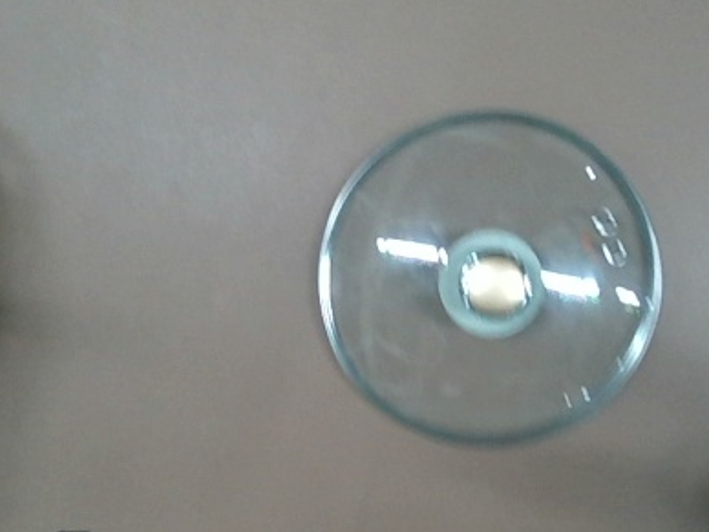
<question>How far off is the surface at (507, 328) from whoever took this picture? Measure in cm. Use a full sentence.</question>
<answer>The depth of the surface at (507, 328) is 50.4 centimetres.</answer>
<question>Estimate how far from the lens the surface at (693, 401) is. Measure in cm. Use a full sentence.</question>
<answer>Looking through the camera, the surface at (693, 401) is about 50.2 centimetres away.</answer>
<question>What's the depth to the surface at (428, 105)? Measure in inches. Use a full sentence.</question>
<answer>The surface at (428, 105) has a depth from the camera of 20.1 inches.</answer>
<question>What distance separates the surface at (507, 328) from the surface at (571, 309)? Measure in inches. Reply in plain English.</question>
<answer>Straight-line distance, the surface at (507, 328) to the surface at (571, 309): 1.9 inches.</answer>
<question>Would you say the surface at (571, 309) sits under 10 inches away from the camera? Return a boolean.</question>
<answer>false</answer>
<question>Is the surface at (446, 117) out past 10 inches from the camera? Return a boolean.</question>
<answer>true</answer>
